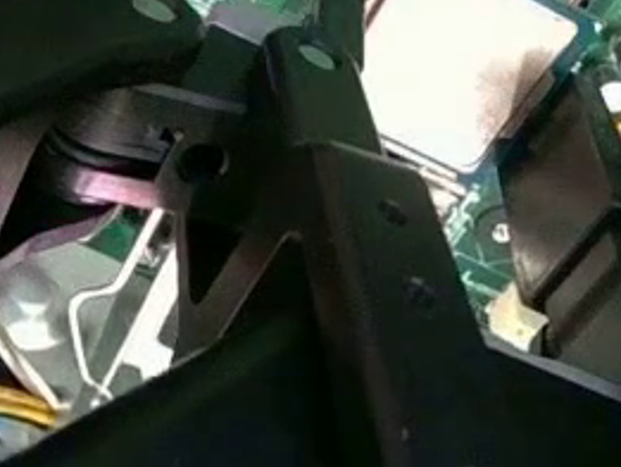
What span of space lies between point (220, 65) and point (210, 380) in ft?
0.165

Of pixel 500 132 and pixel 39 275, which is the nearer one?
pixel 500 132

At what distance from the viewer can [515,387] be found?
89mm

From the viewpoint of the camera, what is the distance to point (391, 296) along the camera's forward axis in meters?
0.080

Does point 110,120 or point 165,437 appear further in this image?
point 110,120

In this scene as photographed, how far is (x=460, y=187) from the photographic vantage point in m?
0.165

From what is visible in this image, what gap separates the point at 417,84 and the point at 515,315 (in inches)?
2.69

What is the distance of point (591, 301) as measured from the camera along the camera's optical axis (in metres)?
0.123

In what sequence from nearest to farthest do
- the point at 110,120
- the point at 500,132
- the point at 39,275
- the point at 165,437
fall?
the point at 165,437 < the point at 110,120 < the point at 500,132 < the point at 39,275

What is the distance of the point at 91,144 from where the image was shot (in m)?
0.107

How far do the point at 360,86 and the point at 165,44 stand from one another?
2.4 cm

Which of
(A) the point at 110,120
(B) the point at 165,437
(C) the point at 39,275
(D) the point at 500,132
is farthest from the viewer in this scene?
(C) the point at 39,275

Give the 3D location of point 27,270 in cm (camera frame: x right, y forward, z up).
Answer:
(-6.5, 22.4, -0.8)

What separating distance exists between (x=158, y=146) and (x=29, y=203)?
0.052ft

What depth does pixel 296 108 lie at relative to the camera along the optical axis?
0.335 feet

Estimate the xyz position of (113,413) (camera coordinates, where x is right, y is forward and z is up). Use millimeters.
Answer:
(-14, 71, -13)

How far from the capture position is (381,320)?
7.7 cm

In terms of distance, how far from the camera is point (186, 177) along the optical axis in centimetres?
11.3

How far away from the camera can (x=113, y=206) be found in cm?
10.9

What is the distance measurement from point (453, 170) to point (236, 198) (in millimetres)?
61

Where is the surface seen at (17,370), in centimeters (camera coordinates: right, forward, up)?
(-6.3, 21.4, -2.9)
